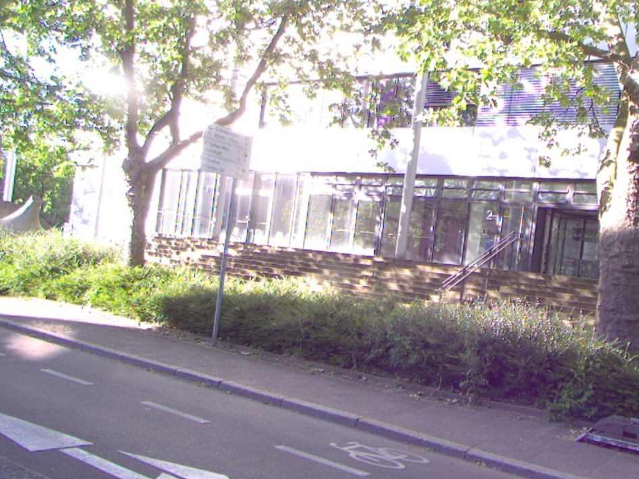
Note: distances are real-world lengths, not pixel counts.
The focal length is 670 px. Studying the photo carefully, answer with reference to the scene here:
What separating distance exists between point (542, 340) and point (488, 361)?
0.75m

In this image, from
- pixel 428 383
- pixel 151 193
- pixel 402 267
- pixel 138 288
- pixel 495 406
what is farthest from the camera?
pixel 402 267

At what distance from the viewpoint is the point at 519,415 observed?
26.4 feet

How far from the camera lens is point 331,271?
20374 mm

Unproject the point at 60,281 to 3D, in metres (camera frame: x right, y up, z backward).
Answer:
(-5.33, -0.89, -14.94)

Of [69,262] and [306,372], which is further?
[69,262]

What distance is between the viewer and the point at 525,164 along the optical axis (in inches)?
870

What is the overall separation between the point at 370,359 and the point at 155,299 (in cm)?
511

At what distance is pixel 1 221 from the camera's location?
63.7 ft

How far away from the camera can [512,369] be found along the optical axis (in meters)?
8.36

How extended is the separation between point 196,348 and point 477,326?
4.87 metres

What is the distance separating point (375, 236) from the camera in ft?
85.1

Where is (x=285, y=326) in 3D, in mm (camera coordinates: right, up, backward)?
(-530, -1375, -11040)

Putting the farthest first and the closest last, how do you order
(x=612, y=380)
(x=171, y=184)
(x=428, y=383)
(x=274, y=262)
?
(x=171, y=184)
(x=274, y=262)
(x=428, y=383)
(x=612, y=380)

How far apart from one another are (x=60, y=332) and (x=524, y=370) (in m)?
7.70

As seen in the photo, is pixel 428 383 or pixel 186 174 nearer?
pixel 428 383

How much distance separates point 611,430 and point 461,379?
7.90ft

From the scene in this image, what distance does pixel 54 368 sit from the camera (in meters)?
8.87

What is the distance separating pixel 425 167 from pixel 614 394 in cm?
1761

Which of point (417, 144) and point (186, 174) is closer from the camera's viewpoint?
point (417, 144)

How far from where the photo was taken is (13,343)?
10450 mm

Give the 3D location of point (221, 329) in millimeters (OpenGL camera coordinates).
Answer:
(-1657, -1514, -11916)

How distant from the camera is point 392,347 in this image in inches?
376
